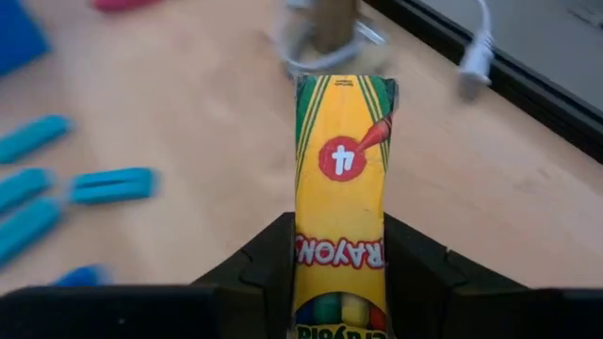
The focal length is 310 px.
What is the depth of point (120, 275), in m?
0.20
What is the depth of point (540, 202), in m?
0.20
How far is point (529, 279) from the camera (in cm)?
17.8
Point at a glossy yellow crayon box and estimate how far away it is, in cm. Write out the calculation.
Location: (346, 103)
Opposite edges: (296, 206), (381, 207)
Size in the image = √((381 - 296)² + (207 - 206)²) = 85 px
Physical size ≈ 2.4 cm
Distance from the camera = focal length × physical size / size in the image = 310 × 2.4 / 85 = 8.8 cm
